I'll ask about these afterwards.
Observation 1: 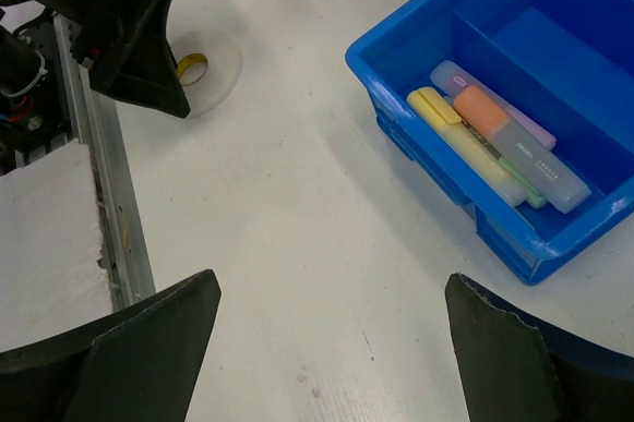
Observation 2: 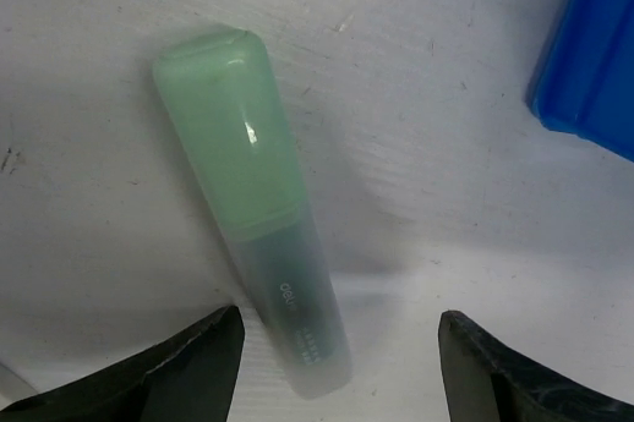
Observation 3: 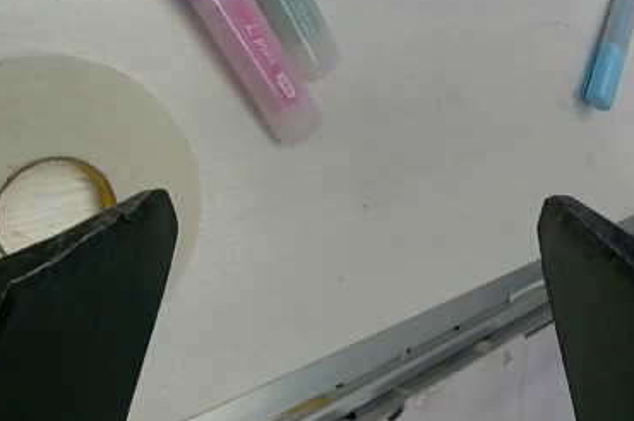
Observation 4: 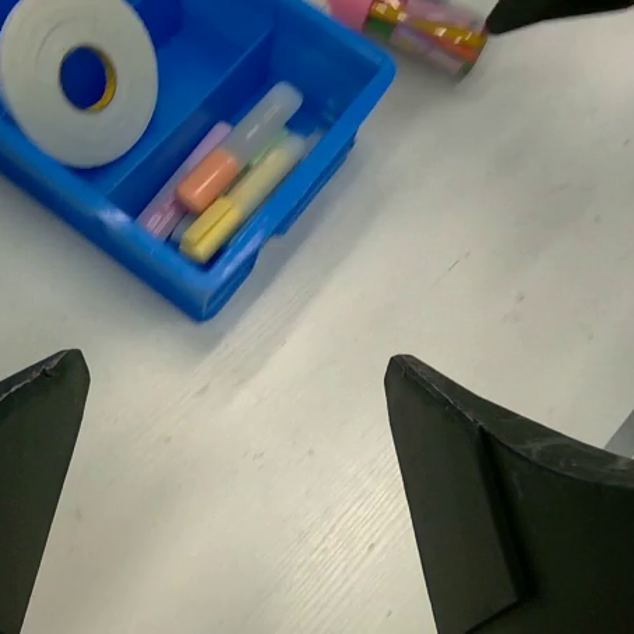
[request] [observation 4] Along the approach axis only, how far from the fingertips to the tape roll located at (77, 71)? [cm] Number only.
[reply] 25.5
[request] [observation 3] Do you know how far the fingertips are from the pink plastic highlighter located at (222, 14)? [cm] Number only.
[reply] 14.4
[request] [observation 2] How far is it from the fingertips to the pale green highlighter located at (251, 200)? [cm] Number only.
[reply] 5.0
